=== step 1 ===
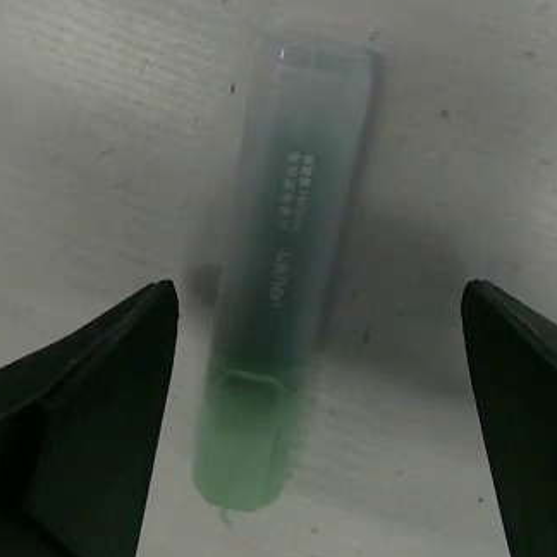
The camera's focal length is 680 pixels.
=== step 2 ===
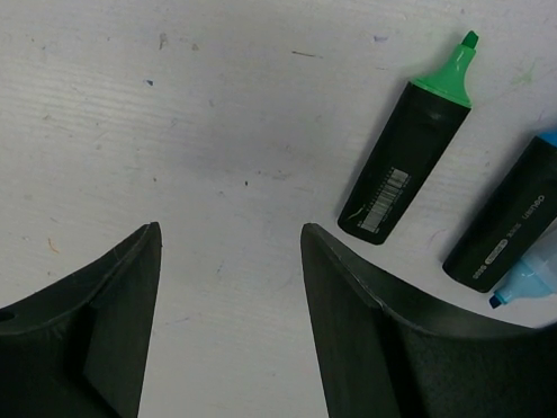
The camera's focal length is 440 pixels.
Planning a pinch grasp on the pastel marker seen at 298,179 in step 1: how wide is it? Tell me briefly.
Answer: Around 2.4 cm across.
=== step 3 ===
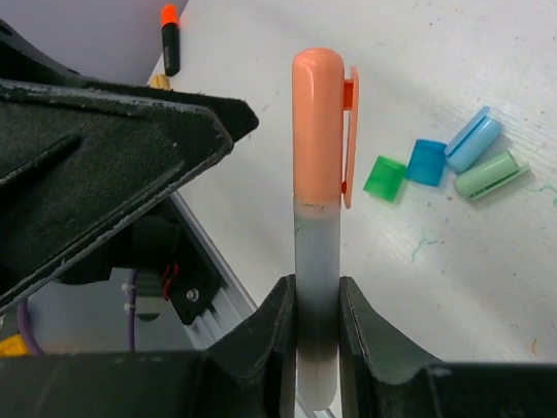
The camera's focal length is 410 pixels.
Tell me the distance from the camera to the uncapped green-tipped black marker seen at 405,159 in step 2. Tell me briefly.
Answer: Approximately 18.7 cm.
